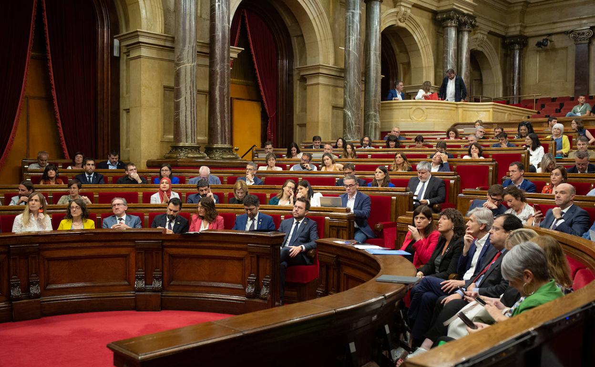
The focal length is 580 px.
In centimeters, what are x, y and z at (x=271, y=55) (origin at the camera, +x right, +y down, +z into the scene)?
(-61, -294, 1323)

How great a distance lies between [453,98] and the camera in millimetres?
13609

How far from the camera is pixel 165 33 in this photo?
9.82 metres

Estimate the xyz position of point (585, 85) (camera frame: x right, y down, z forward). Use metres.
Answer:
(9.23, -3.14, 18.47)

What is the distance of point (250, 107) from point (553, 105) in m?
9.31

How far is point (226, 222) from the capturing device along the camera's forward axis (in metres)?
5.50

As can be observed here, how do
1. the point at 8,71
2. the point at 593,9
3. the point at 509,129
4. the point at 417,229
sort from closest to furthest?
the point at 417,229 < the point at 8,71 < the point at 509,129 < the point at 593,9

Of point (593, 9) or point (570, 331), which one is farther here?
point (593, 9)

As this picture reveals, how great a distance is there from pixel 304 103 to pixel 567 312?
38.9ft

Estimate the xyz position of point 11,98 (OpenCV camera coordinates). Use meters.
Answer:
(-4.67, -1.38, 9.40)

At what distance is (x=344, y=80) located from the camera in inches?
496

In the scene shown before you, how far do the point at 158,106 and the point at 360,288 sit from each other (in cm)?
803

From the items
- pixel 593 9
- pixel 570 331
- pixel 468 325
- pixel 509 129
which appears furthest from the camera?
pixel 593 9

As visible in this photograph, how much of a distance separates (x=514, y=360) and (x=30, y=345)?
127 inches

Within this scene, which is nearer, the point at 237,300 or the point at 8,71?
the point at 237,300

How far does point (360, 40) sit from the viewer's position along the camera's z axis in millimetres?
12453

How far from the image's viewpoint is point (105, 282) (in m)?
4.63

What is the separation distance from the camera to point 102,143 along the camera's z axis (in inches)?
402

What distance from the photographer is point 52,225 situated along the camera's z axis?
211 inches

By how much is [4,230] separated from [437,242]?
381 cm

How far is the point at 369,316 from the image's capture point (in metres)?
2.30

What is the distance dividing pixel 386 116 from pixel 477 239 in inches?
400
